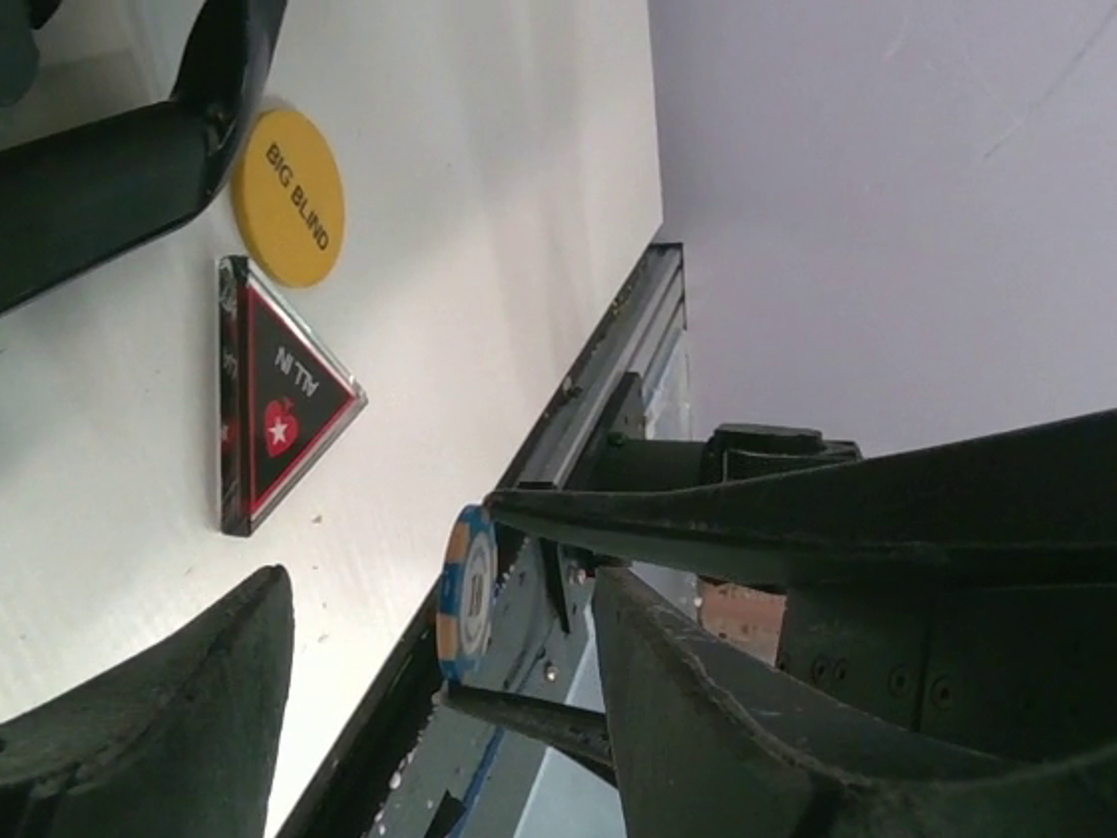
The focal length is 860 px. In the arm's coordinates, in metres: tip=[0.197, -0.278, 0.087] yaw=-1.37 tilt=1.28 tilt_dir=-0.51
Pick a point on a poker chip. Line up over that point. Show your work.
Poker chip: at (468, 566)
Going straight down, the gripper lands at: (96, 553)
Offset right in the image ~ 0.029 m
Offset up in the image ~ -0.003 m
Image right, in the arm's axes = (cos(yaw), sin(yaw)) = (cos(-1.37), sin(-1.37)) = (0.199, -0.980)
Image up, in the arm's axes = (-sin(yaw), cos(yaw)) = (0.980, 0.199)
Move = offset right * image right + offset up * image up = 0.029 * (0.199, -0.980) + (-0.003) * (0.980, 0.199) = (0.003, -0.029) m
Target = tip + move = (0.197, -0.278) + (0.003, -0.029) = (0.200, -0.307) m
Distance to move = sqrt(0.003**2 + (-0.029)**2) = 0.029 m
Already lined up (within 0.02 m)? 0.029 >= 0.02, so no
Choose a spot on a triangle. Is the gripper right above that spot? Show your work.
Triangle: at (291, 397)
Going straight down, the gripper lands at: (96, 553)
Offset right in the image ~ 0.061 m
Offset up in the image ~ 0.035 m
Image right, in the arm's axes = (cos(yaw), sin(yaw)) = (cos(-1.37), sin(-1.37)) = (0.199, -0.980)
Image up, in the arm's axes = (-sin(yaw), cos(yaw)) = (0.980, 0.199)
Move = offset right * image right + offset up * image up = 0.061 * (0.199, -0.980) + 0.035 * (0.980, 0.199) = (0.046, -0.053) m
Target = tip + move = (0.197, -0.278) + (0.046, -0.053) = (0.243, -0.331) m
Distance to move = sqrt(0.046**2 + (-0.053)**2) = 0.070 m
Lined up (within 0.02 m)? 0.070 >= 0.02, so no
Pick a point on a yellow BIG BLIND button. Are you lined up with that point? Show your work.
Yellow BIG BLIND button: at (287, 180)
Going straight down, the gripper lands at: (96, 553)
Offset right in the image ~ 0.064 m
Offset up in the image ~ 0.094 m
Image right, in the arm's axes = (cos(yaw), sin(yaw)) = (cos(-1.37), sin(-1.37)) = (0.199, -0.980)
Image up, in the arm's axes = (-sin(yaw), cos(yaw)) = (0.980, 0.199)
Move = offset right * image right + offset up * image up = 0.064 * (0.199, -0.980) + 0.094 * (0.980, 0.199) = (0.105, -0.044) m
Target = tip + move = (0.197, -0.278) + (0.105, -0.044) = (0.302, -0.322) m
Distance to move = sqrt(0.105**2 + (-0.044)**2) = 0.114 m
Lined up (within 0.02 m)? 0.114 >= 0.02, so no
